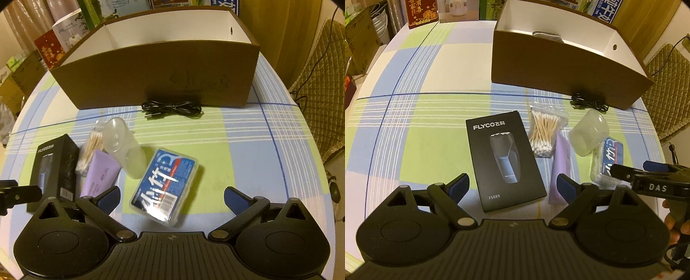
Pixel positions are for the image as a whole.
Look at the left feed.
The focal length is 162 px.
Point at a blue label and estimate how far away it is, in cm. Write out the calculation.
Position in the image: (165, 187)
Edges: (149, 214), (176, 154)
Apparent size = √((176 − 149)² + (214 − 154)²) = 66 px
Actual size ≈ 7.6 cm
Depth = focal length × actual size / apparent size = 162 × 7.6 / 66 = 18.7 cm
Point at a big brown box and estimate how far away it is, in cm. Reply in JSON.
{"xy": [155, 75], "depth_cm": 21.6}
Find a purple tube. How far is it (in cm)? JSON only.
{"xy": [100, 174], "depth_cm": 20.2}
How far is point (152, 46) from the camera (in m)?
0.17
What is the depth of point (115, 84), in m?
0.24
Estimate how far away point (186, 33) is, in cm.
34.6
